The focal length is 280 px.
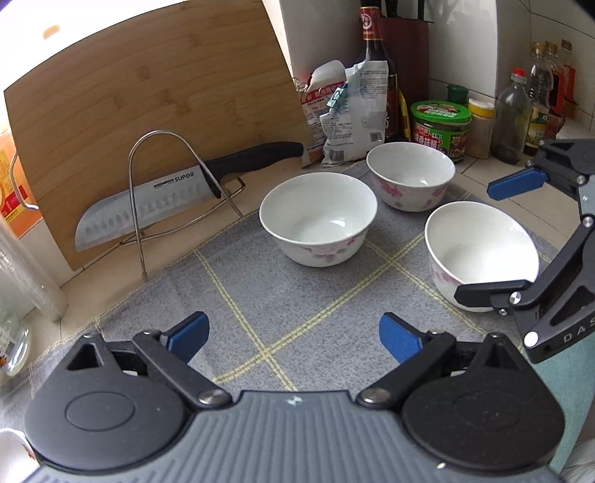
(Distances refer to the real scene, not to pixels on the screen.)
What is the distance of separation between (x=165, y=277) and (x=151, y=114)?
7.41 inches

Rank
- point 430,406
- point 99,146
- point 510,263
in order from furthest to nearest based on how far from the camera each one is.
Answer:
point 99,146 > point 510,263 > point 430,406

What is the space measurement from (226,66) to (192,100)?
0.203 ft

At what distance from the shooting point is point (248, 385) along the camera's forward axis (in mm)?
200

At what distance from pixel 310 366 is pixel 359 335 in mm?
48

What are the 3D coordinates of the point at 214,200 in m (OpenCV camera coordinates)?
(-0.112, -0.069, 0.373)

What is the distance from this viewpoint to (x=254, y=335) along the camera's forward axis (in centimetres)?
23.3

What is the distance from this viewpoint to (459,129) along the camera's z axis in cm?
34.0

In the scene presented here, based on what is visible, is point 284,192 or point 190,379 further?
point 284,192

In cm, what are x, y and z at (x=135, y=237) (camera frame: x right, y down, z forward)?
(-19.0, -1.5, 29.2)

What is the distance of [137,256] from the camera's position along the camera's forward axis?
0.338m

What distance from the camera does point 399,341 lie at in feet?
0.386

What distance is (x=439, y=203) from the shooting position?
31.6 centimetres

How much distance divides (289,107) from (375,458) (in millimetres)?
373

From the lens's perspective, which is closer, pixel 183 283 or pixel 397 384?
pixel 397 384

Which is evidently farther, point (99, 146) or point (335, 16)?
point (335, 16)

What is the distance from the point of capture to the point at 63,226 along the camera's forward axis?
232 mm

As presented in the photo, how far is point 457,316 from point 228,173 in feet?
0.921

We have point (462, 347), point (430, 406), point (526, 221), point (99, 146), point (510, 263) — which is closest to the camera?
point (430, 406)

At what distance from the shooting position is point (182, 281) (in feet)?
0.950

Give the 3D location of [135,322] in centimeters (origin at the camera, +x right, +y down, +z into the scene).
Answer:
(-17.1, 7.8, 25.7)

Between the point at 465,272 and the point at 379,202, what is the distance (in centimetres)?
14.3

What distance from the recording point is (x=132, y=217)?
0.893ft
